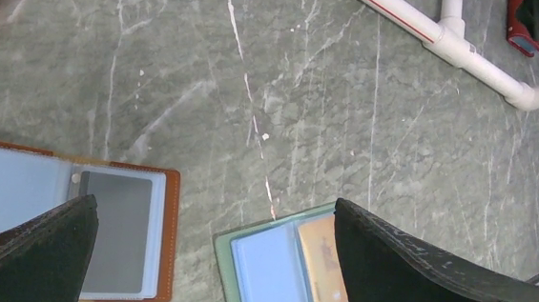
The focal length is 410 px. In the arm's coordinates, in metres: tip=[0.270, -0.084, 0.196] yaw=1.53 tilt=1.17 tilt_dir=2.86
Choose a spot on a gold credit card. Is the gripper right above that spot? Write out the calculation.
Gold credit card: at (317, 238)
Going straight down, the gripper lands at: (107, 227)
Error right in the picture ≈ 0.197 m
Error up in the picture ≈ -0.004 m
Picture right, in the arm's axes = (cos(yaw), sin(yaw)) = (cos(1.53), sin(1.53)) = (0.041, 0.999)
Picture up, in the arm's axes = (-sin(yaw), cos(yaw)) = (-0.999, 0.041)
Move = error right * picture right + error up * picture up = 0.197 * (0.041, 0.999) + (-0.004) * (-0.999, 0.041) = (0.012, 0.197) m
Goal = tip + move = (0.270, -0.084) + (0.012, 0.197) = (0.282, 0.113) m
Length of the move = sqrt(0.012^2 + 0.197^2) = 0.197 m
Lined up (within 0.02 m)? 0.197 >= 0.02, so no
